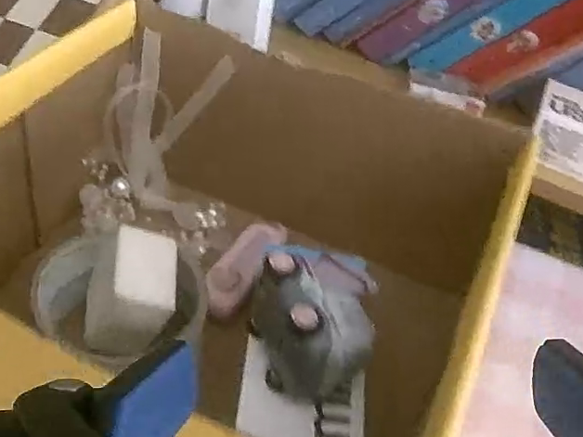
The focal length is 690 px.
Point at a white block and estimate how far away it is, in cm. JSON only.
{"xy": [133, 287], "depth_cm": 28.8}
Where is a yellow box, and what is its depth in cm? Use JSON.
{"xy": [417, 186], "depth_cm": 36.7}
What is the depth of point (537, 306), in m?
0.410
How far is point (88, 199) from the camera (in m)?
0.373
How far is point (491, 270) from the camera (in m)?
0.254
